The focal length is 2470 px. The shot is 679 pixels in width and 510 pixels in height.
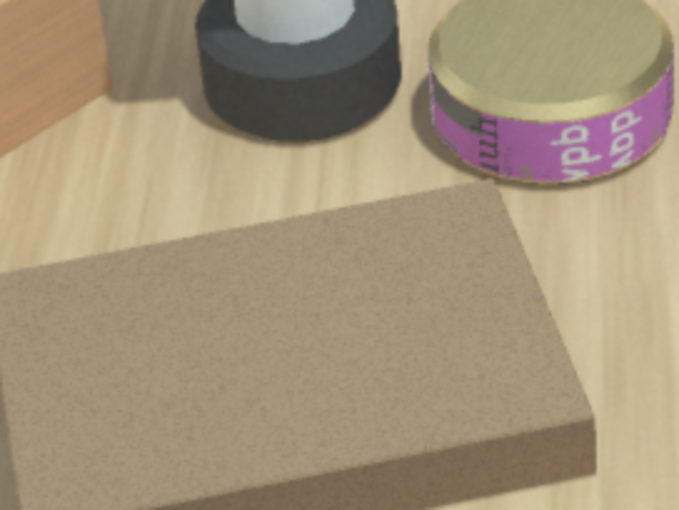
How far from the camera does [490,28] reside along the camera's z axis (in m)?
0.859

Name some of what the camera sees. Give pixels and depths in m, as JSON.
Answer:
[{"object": "box", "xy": [280, 381], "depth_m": 0.748}, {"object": "can", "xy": [550, 78], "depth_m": 0.835}]

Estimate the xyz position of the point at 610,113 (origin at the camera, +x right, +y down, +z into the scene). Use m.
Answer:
(0.091, -0.047, 0.827)

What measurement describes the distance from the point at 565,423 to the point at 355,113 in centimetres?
18.5

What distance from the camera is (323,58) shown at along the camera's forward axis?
854 mm

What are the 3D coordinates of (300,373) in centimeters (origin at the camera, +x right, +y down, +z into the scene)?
(-1.2, 3.6, 75.0)

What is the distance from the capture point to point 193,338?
30.11 inches

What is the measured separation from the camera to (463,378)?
29.24 inches

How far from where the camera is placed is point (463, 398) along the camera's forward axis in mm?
736

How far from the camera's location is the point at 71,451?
2.400 ft

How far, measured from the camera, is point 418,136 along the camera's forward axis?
2.865 ft

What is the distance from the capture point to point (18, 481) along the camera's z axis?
72.4 centimetres
